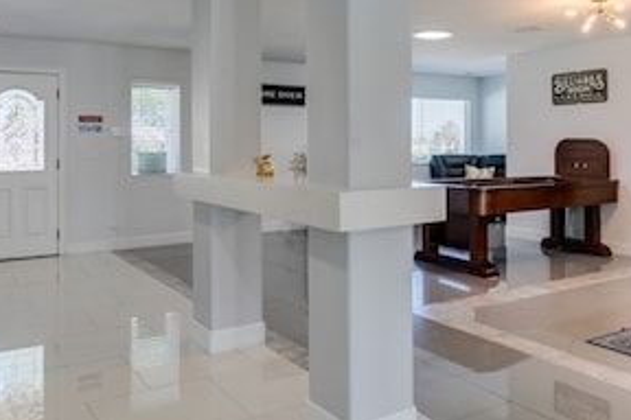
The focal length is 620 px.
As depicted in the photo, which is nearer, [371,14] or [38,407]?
[371,14]

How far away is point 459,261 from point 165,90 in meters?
4.41

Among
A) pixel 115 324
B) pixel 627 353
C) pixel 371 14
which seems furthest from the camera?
pixel 115 324

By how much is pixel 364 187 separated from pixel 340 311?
55cm

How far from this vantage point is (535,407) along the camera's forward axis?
322 centimetres

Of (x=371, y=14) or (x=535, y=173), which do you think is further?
(x=535, y=173)

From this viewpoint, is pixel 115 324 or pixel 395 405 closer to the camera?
pixel 395 405

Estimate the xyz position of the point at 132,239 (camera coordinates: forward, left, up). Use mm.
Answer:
(8166, 2300, -329)

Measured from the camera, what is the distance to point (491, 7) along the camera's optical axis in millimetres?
5287

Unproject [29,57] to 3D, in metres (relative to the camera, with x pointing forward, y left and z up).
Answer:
(7.29, 3.32, 1.81)

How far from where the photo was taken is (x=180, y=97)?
825cm

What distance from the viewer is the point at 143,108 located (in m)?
8.08

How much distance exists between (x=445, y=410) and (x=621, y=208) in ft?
16.4

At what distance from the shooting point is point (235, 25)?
395 cm

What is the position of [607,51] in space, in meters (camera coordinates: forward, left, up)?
(7.05, -3.57, 1.93)

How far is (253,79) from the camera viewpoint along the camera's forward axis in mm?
4088

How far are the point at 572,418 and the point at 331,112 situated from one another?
1.91 meters

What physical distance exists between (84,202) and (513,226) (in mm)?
5691

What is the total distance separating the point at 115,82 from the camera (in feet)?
25.6

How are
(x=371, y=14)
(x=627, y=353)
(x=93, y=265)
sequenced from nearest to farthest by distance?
(x=371, y=14) → (x=627, y=353) → (x=93, y=265)

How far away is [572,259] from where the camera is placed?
22.9ft

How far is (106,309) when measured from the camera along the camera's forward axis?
17.5ft

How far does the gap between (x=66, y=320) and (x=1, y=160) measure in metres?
3.14
